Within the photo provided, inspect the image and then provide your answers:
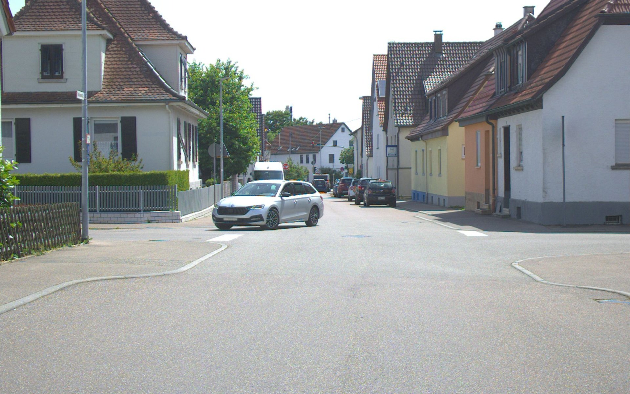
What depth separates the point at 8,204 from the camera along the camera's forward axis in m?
18.1

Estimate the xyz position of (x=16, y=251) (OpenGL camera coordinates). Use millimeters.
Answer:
(-4720, -917, -17920)

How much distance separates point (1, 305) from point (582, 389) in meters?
7.15

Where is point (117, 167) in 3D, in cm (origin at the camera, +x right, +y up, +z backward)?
(-677, 86, -3909)

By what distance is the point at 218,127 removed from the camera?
203 feet

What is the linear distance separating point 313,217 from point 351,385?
25640 mm

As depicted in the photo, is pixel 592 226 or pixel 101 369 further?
pixel 592 226

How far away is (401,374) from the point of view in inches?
347

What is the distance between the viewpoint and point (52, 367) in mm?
9057

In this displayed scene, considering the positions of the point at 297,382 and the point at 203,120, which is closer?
the point at 297,382

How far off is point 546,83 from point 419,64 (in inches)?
1745

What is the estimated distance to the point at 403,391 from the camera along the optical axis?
8.16 metres

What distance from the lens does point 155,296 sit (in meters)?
14.2

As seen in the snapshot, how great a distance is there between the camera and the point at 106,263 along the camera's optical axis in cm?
1827

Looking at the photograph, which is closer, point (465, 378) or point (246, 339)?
point (465, 378)

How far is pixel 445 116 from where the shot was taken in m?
63.3

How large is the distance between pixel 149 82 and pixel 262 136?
20.9 meters

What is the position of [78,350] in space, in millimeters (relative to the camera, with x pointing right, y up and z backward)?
(-2077, -1379, -9949)

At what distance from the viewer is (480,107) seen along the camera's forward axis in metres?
47.2

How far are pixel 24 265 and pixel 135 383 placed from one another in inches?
380

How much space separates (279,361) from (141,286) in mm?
6406

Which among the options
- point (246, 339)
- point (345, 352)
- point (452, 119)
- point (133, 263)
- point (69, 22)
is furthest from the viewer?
point (452, 119)

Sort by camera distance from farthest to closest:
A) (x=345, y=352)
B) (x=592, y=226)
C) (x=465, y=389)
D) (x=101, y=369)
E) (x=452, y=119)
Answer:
(x=452, y=119) > (x=592, y=226) > (x=345, y=352) > (x=101, y=369) > (x=465, y=389)
